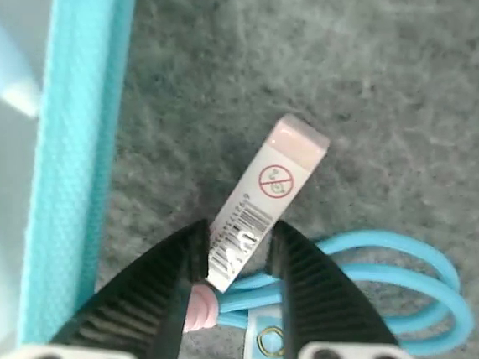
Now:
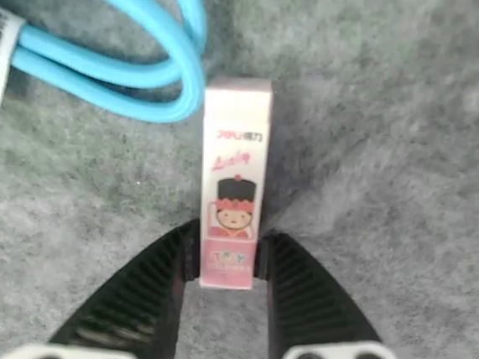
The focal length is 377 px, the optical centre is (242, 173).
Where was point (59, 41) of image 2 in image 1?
hidden
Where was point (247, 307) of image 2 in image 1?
out of view
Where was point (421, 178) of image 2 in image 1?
out of view
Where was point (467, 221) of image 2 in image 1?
out of view
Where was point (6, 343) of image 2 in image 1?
out of view
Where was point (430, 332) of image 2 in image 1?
out of view
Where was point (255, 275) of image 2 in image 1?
on the gripper
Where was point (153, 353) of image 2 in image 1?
on the gripper
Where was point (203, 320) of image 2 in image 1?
out of view
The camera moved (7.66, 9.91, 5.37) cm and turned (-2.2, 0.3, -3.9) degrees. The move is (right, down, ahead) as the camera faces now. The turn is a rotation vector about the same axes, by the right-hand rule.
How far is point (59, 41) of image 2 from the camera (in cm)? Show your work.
In image 1: hidden, so can't triangulate
Estimated depth ~ 9.5 cm
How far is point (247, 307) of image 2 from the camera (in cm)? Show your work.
In image 1: out of view, so can't triangulate
Estimated depth ~ 13.5 cm
